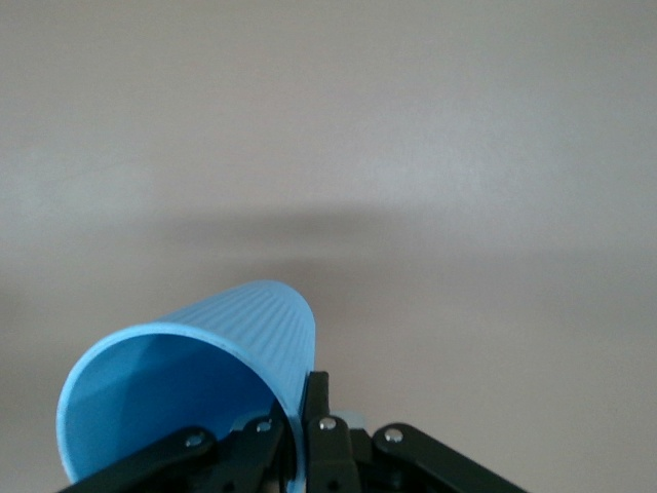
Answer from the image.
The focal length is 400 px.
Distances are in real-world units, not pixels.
Estimate the distance that separates the point at column 559, row 60 and the point at column 592, row 330. Tell me briefly.

Somewhere around 0.268 m.

Tell me the distance from the viewpoint to the point at column 78, row 193. Tell me briefly.

About 0.441 m from the camera.

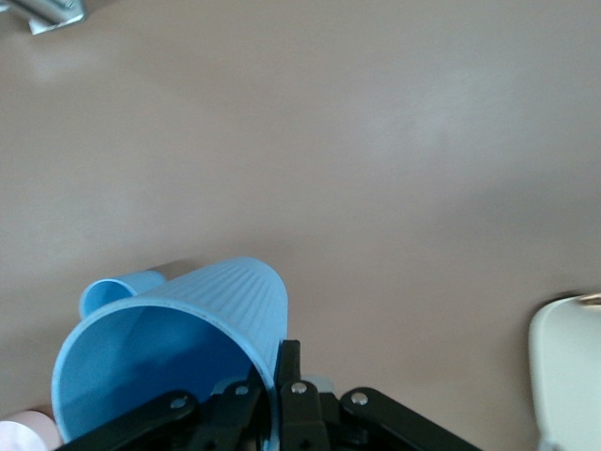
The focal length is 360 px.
Estimate the distance that separates the point at column 285, row 352 and the point at column 326, row 160. Tell me briefly.

Somewhere around 0.406 m.

Tell me the distance from the viewpoint to the point at column 48, row 22. Tell me briefly.

About 0.510 m from the camera.

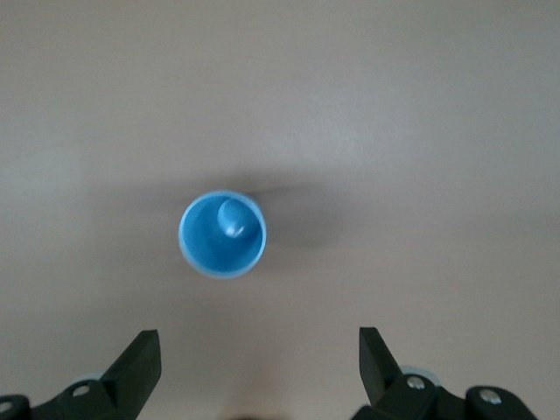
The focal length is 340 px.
Estimate the distance that separates the point at column 374, row 192 and the point at column 346, row 203. Tell me briefly.

Somewhere around 0.037 m.

Tell me the distance from the viewpoint to the point at column 346, row 203. Tell me briefly.

About 0.417 m from the camera.

